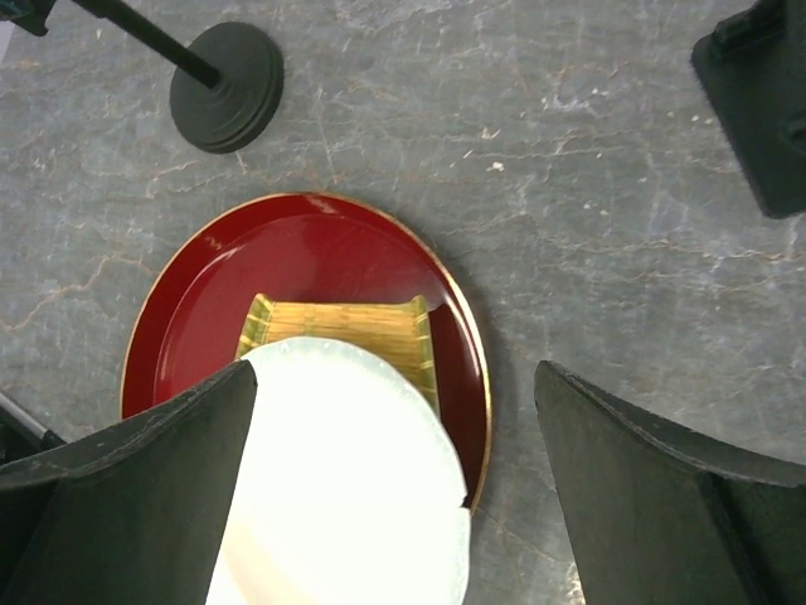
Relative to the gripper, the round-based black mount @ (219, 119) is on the left.
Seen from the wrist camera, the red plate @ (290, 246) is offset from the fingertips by 3.2 in left.
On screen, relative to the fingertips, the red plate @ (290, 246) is higher.
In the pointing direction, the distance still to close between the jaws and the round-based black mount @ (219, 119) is 11.8 in.
